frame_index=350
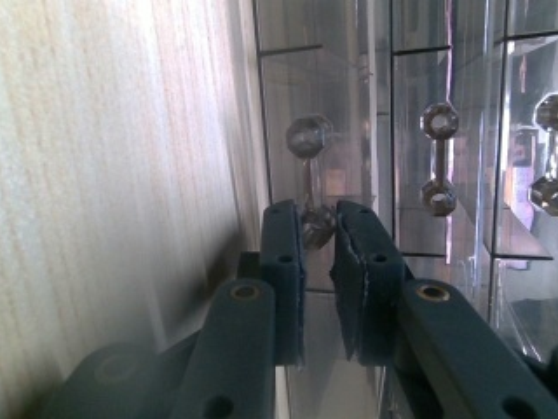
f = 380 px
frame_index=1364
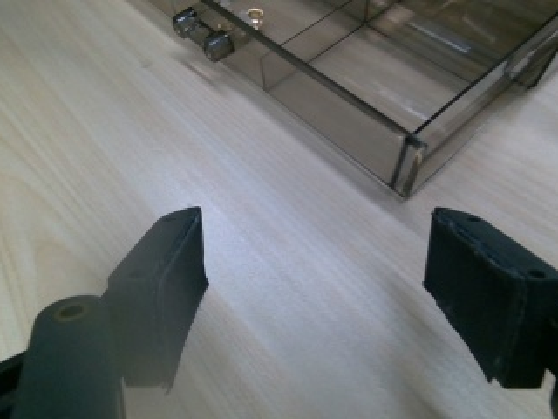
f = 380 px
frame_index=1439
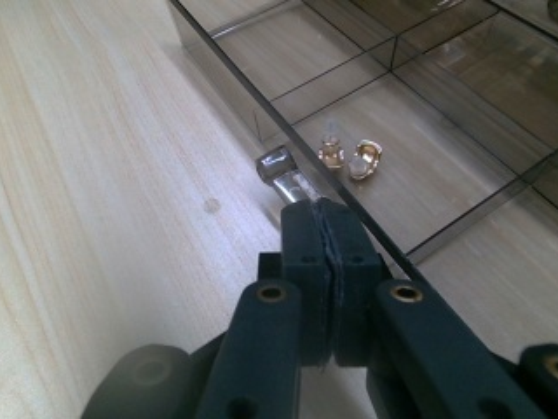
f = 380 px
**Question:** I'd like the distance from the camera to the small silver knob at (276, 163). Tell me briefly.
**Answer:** The small silver knob at (276, 163) sits about 0.105 meters away.

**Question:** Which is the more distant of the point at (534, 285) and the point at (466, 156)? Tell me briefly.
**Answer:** The point at (466, 156) is the farther one.

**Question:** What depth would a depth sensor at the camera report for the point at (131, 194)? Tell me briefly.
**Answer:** Roughly 0.137 meters.

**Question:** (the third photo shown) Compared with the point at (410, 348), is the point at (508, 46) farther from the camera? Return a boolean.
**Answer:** True

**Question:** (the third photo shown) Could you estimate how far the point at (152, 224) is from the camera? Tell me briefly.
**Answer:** Somewhere near 0.130 meters.

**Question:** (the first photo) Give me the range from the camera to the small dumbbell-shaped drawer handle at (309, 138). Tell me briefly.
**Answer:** Approximately 0.093 meters.

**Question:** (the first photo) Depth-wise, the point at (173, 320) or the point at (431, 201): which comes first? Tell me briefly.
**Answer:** It looks like the point at (173, 320) is nearer.

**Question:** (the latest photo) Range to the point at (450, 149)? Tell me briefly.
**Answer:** That's 0.139 meters.

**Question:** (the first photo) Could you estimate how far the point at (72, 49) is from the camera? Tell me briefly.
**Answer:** 0.053 meters, roughly.

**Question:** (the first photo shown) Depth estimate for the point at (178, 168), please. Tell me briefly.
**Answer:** About 0.080 meters from the camera.

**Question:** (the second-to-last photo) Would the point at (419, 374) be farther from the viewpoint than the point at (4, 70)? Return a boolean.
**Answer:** False

